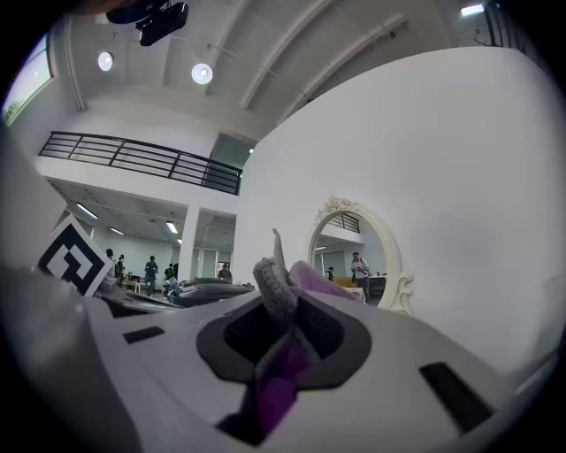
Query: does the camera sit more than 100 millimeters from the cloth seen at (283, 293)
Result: Nope
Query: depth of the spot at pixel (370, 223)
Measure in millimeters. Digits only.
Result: 522
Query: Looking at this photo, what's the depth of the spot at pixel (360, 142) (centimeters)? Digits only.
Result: 61.2
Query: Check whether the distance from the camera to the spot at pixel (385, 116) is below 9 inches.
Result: Nope
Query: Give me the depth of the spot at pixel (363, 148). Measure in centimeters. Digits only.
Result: 59.6
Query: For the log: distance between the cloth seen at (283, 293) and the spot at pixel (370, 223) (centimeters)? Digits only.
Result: 57.8
